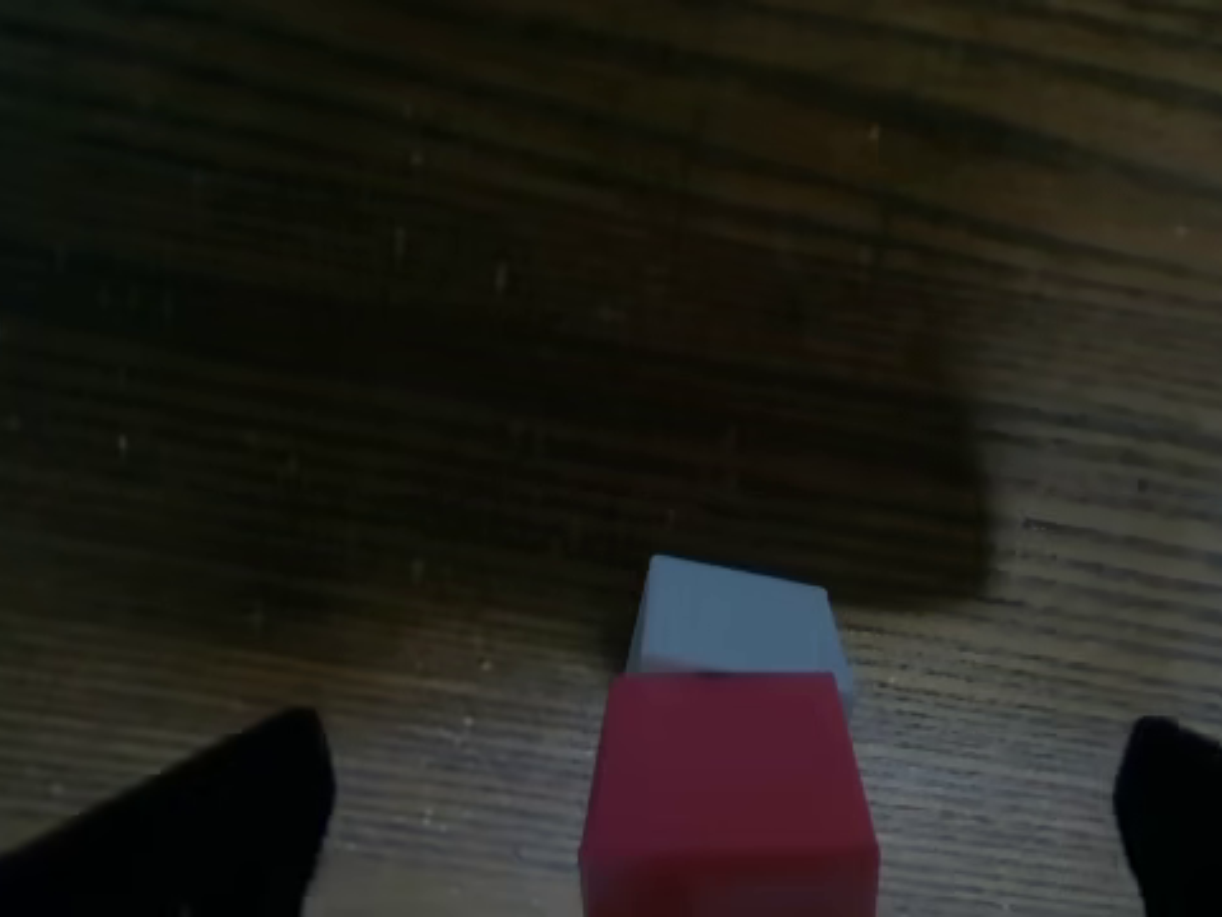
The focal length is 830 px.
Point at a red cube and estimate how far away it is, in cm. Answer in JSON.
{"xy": [731, 796], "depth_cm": 7.6}
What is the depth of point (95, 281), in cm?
10.4
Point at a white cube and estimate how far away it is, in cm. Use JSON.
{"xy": [731, 620], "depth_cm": 10.7}
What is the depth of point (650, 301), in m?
0.107
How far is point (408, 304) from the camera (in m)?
0.106
